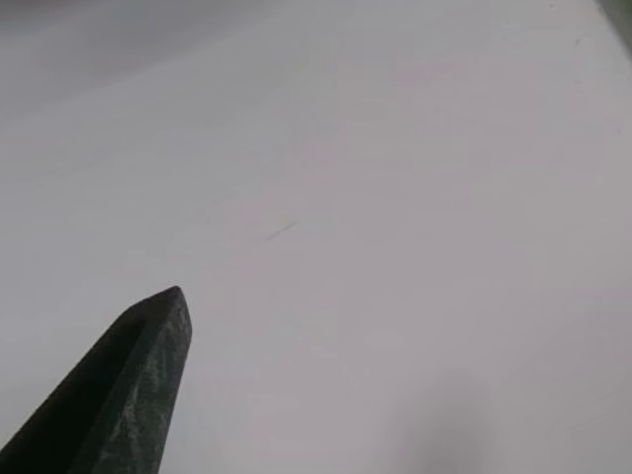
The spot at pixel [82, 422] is 15 cm above the tabletop.
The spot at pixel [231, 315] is 0 cm above the tabletop.
